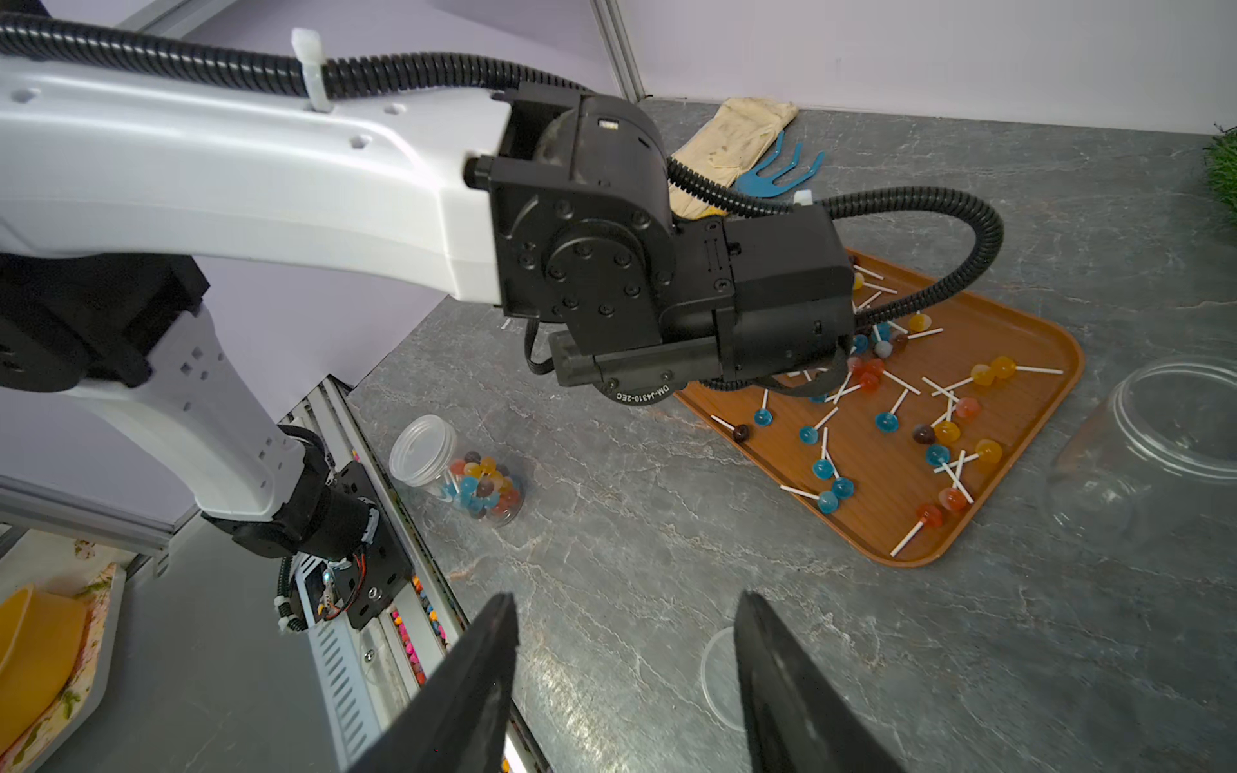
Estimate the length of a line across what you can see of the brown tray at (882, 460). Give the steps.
True span ~ 22.0 cm
Opposite edges: (845, 538), (1019, 312)
Span in the image = sqrt((1019 - 845)**2 + (538 - 312)**2) = 285 px
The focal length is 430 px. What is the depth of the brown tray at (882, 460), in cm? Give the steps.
Depth = focal length * true span / span in the image = 430 * 22.0 / 285 = 33.2 cm
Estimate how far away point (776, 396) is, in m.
0.386
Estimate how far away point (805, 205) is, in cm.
18.5
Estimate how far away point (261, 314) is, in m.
0.598
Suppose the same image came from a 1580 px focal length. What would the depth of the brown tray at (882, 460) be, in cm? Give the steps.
Depth = focal length * true span / span in the image = 1580 * 22.0 / 285 = 122.0 cm
